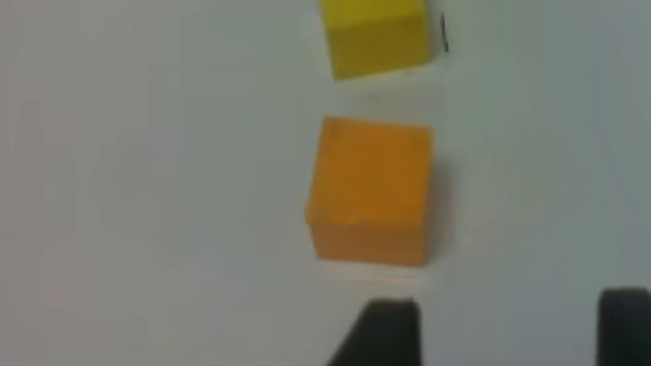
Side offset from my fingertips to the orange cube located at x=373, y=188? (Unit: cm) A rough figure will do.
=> left: 3 centimeters
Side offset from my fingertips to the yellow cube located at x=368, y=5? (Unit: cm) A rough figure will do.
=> left: 3 centimeters
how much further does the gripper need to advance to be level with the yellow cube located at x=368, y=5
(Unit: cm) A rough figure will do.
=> approximately 28 centimeters
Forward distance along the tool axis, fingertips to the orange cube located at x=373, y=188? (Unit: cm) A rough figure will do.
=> approximately 21 centimeters
